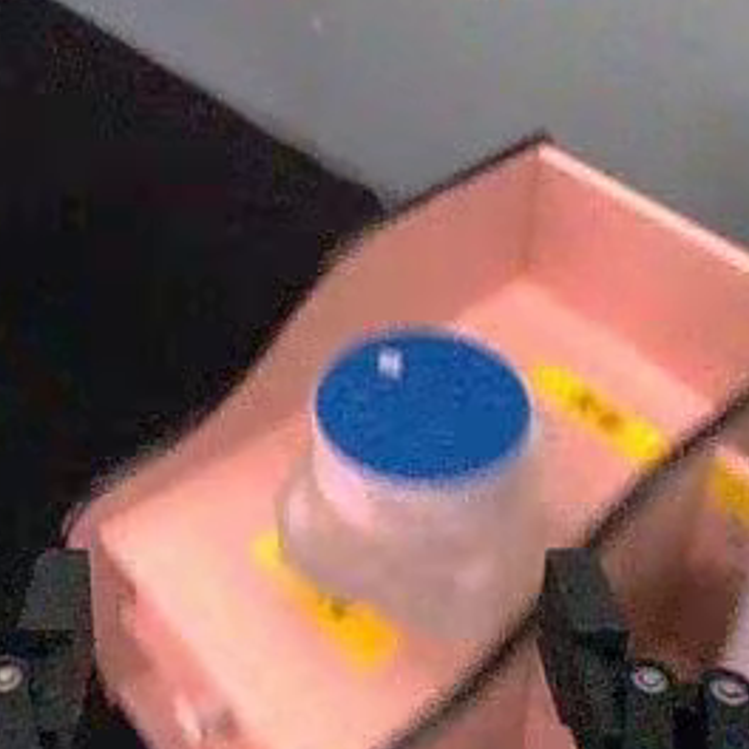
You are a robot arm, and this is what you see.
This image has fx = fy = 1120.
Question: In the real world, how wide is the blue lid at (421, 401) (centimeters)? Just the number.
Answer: 5.0

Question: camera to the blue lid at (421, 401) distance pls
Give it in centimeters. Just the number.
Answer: 26.8

